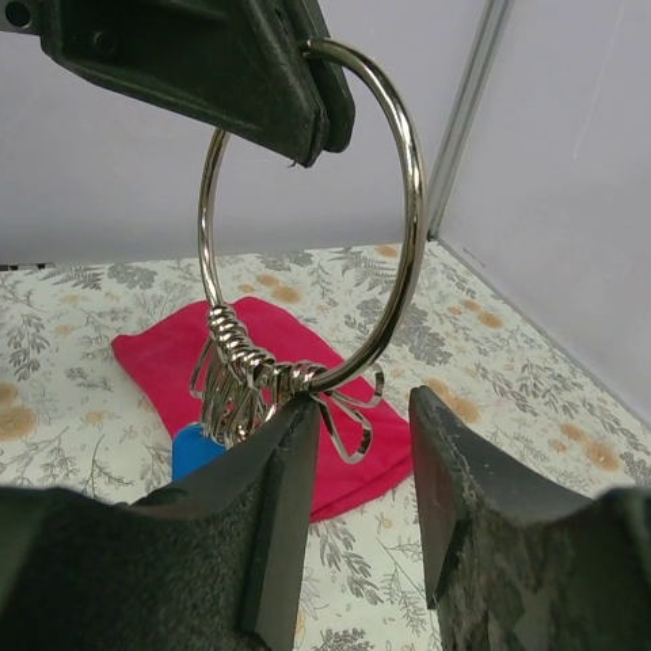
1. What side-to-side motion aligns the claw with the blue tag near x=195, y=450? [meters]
Left by 0.060 meters.
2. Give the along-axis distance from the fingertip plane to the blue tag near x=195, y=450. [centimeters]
Approximately 0.5 centimeters.
